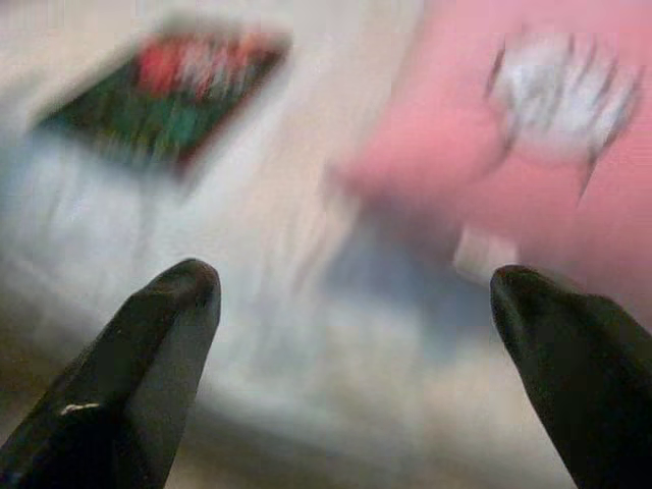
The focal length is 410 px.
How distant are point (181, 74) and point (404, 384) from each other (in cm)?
35.3

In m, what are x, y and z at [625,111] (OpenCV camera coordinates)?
(0.160, -0.069, 0.220)

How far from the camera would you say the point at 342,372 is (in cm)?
27.4

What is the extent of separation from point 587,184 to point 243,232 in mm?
217

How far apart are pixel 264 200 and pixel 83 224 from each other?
0.445 ft

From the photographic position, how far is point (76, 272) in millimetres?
299

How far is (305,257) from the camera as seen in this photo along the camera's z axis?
11.85 inches

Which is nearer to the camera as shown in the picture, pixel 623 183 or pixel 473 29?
pixel 623 183

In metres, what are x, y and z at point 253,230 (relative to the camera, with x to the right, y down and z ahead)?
(-0.053, -0.008, 0.311)

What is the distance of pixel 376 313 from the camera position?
284mm

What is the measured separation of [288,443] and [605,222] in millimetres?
235

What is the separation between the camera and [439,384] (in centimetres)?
26.8

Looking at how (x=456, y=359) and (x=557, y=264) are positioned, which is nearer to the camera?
(x=557, y=264)

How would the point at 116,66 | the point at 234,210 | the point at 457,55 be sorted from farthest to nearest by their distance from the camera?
the point at 116,66, the point at 234,210, the point at 457,55

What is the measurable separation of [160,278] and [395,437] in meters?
0.23

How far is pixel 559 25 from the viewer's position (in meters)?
0.28

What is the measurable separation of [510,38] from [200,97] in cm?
26.8

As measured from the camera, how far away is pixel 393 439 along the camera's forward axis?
272 millimetres

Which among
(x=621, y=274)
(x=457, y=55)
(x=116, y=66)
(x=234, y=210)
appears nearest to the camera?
(x=621, y=274)

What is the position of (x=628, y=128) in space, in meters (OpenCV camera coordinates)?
(0.155, -0.057, 0.212)

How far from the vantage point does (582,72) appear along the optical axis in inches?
9.47

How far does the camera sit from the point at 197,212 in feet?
1.04

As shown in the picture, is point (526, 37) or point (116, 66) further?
point (116, 66)
